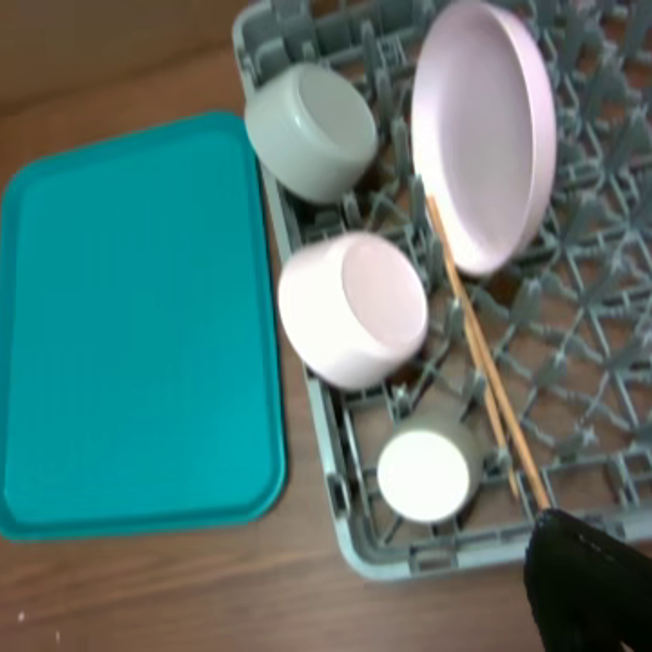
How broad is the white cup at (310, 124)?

Approx. 10.4 cm.

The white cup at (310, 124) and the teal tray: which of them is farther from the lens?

The teal tray.

